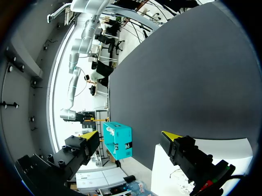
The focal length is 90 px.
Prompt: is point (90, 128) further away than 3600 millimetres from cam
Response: Nope.

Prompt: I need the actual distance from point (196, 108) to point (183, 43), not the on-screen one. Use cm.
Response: About 32.0 centimetres, straight-line.

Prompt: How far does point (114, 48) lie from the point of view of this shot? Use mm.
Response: Around 3485 millimetres.

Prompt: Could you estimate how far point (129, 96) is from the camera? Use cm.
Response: 74.1 centimetres, roughly.

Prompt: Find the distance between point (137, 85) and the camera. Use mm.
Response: It's roughly 645 millimetres from the lens.

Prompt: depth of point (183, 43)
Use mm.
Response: I'd estimate 298 millimetres.

